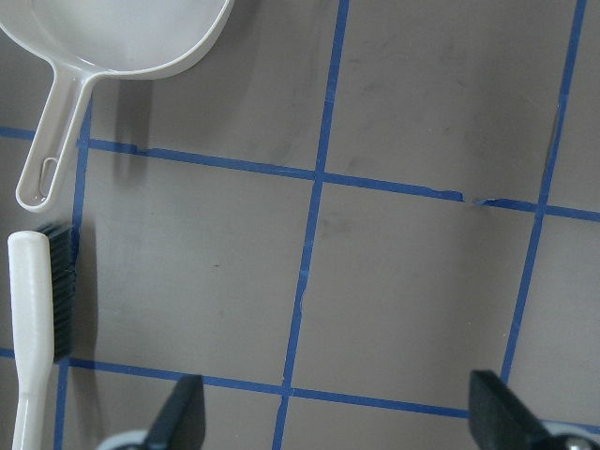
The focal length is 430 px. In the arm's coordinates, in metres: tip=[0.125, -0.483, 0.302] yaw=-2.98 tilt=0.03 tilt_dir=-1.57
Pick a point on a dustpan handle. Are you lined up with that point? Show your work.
Dustpan handle: at (54, 141)
Where the gripper would land: (313, 261)
Gap right in the image ≈ -0.241 m
Gap up in the image ≈ 0.126 m
Image right, in the arm's axes = (cos(yaw), sin(yaw)) = (cos(-2.98), sin(-2.98)) = (-0.987, -0.161)
Image up, in the arm's axes = (-sin(yaw), cos(yaw)) = (0.161, -0.987)
Move = gap right * image right + gap up * image up = -0.241 * (-0.987, -0.161) + 0.126 * (0.161, -0.987) = (0.258, -0.086) m
Goal = tip + move = (0.125, -0.483) + (0.258, -0.086) = (0.383, -0.569) m
Distance to move = sqrt(0.258^2 + (-0.086)^2) = 0.272 m
Lined up (within 0.02 m)? 0.272 >= 0.02, so no
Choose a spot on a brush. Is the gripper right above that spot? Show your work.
Brush: at (42, 271)
Where the gripper would land: (313, 261)
Gap right in the image ≈ -0.256 m
Gap up in the image ≈ 0.004 m
Image right, in the arm's axes = (cos(yaw), sin(yaw)) = (cos(-2.98), sin(-2.98)) = (-0.987, -0.161)
Image up, in the arm's axes = (-sin(yaw), cos(yaw)) = (0.161, -0.987)
Move = gap right * image right + gap up * image up = -0.256 * (-0.987, -0.161) + 0.004 * (0.161, -0.987) = (0.253, 0.037) m
Goal = tip + move = (0.125, -0.483) + (0.253, 0.037) = (0.378, -0.446) m
Distance to move = sqrt(0.253^2 + 0.037^2) = 0.256 m
Lined up (within 0.02 m)? 0.256 >= 0.02, so no
